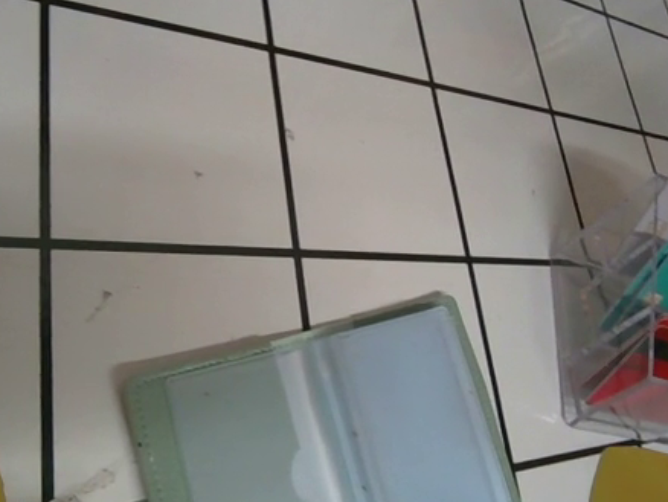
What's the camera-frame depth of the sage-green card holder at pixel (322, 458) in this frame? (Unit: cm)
23 centimeters
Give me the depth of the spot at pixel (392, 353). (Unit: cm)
25 centimeters
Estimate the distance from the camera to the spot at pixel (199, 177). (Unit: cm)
24 centimeters
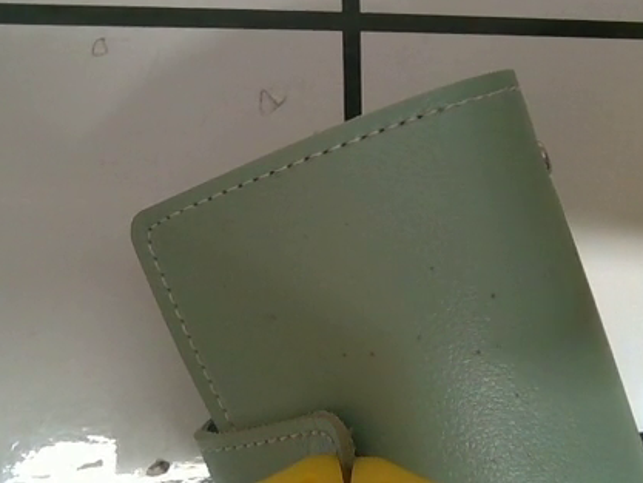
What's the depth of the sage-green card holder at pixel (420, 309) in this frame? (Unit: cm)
9 centimeters
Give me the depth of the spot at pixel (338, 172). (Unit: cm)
9 centimeters
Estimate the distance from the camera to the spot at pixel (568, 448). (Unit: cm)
10 centimeters
